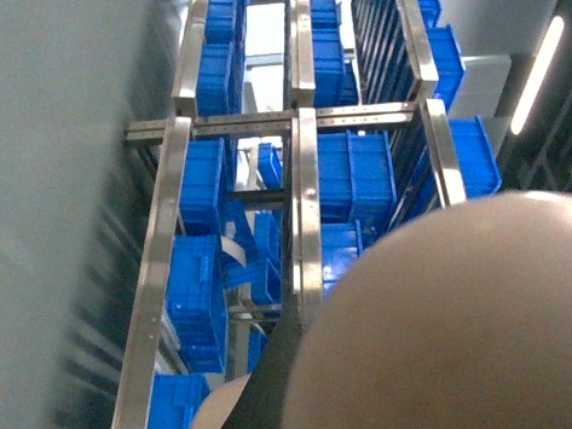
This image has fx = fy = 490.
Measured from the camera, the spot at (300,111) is 85 inches away.
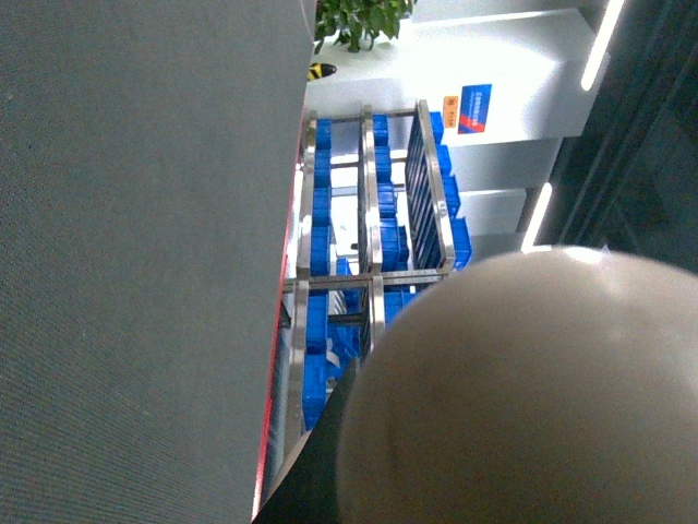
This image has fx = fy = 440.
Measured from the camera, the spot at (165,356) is 13 inches away.
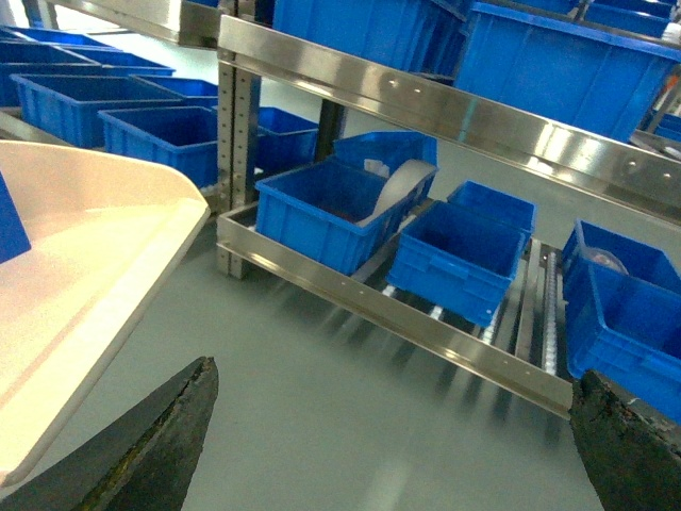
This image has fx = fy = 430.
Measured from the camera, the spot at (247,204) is 58 inches away.
